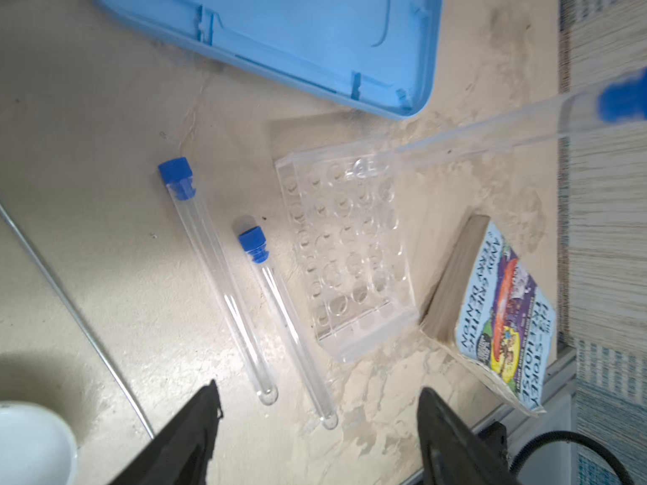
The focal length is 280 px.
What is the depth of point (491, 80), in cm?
29.9
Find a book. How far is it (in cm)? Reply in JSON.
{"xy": [489, 317], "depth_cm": 28.2}
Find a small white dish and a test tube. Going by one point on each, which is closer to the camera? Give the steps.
Small white dish: at (2, 446), depth ≈ 12.9 cm
Test tube: at (175, 170), depth ≈ 15.7 cm
Compare the depths: 12.9 < 15.7
Closer: small white dish
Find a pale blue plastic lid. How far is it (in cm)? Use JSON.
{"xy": [354, 51], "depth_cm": 21.0}
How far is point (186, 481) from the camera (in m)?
0.08
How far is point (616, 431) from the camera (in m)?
0.43
